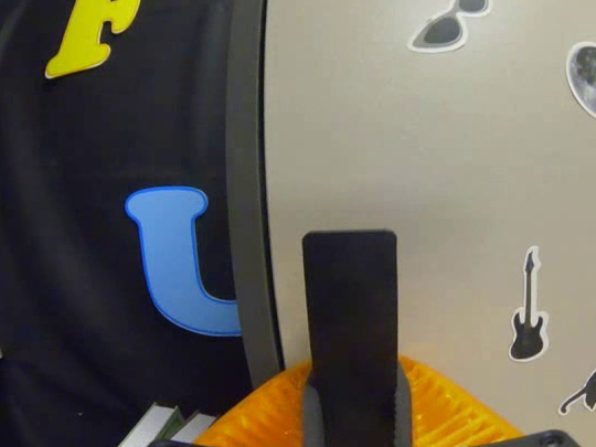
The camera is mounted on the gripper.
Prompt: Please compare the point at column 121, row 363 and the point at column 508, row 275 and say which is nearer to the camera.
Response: The point at column 508, row 275.

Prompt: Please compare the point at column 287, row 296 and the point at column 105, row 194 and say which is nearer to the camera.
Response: The point at column 287, row 296.

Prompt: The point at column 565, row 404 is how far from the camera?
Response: Roughly 13.2 cm.

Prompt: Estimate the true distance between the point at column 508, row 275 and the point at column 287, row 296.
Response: Roughly 9.3 cm.

